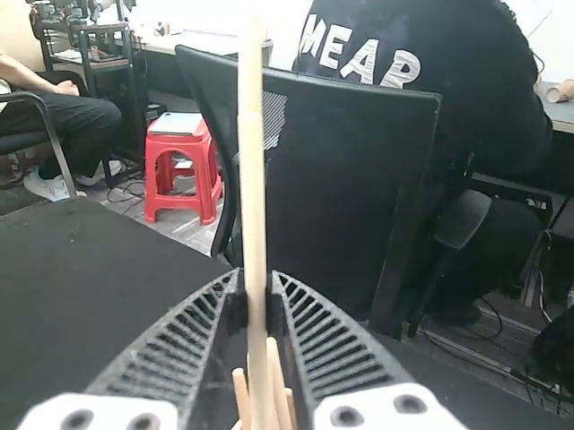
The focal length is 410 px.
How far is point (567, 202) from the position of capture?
1.500m

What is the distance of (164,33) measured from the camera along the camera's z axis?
2013mm

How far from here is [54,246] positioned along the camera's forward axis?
508mm

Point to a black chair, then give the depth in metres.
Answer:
(359, 179), 0.625 metres

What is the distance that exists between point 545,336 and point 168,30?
2.033 metres

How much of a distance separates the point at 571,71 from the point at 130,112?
182.2cm

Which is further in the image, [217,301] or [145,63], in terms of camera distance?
[145,63]

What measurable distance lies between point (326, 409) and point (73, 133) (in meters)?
1.775

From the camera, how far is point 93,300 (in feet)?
1.433

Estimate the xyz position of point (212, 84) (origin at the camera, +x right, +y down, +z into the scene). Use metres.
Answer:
(-0.110, -0.199, 0.649)

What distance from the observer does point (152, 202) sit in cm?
173.6

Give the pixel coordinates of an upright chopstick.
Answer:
(253, 161)

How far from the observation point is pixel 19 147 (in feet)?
4.748

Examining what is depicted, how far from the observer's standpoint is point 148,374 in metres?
0.085

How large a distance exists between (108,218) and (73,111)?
120.0 centimetres

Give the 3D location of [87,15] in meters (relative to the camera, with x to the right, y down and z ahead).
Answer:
(-0.778, -0.777, 1.638)

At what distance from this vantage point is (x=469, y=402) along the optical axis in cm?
35.0

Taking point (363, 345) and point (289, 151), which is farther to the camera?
point (289, 151)

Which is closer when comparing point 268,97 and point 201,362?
point 201,362
